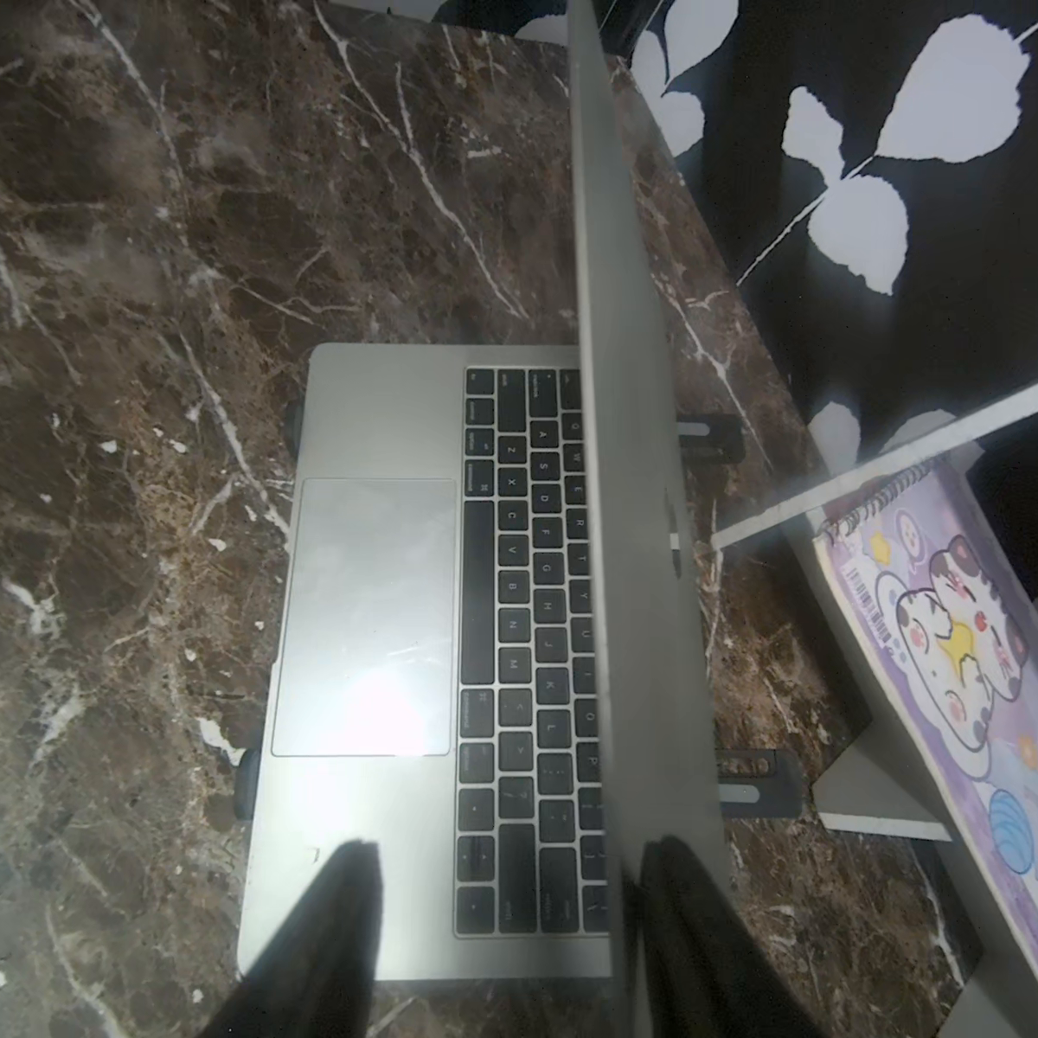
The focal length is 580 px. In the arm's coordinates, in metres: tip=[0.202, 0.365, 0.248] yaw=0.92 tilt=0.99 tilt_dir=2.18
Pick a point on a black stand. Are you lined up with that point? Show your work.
Black stand: pixel (750, 781)
Spot straight below the gripper: (312, 846)
Gap right in the image ~ 0.175 m
Gap up in the image ~ 0.025 m
Image right, in the arm's axes = (cos(yaw), sin(yaw)) = (cos(0.92), sin(0.92)) = (0.606, 0.796)
Image up, in the arm's axes = (-sin(yaw), cos(yaw)) = (-0.796, 0.606)
Move = gap right * image right + gap up * image up = 0.175 * (0.606, 0.796) + 0.025 * (-0.796, 0.606) = (0.086, 0.154) m
New position = tip + move = (0.202, 0.365) + (0.086, 0.154) = (0.288, 0.519) m
Distance to move = sqrt(0.086**2 + 0.154**2) = 0.176 m
Lined up (within 0.02 m)? 0.176 >= 0.02, so no
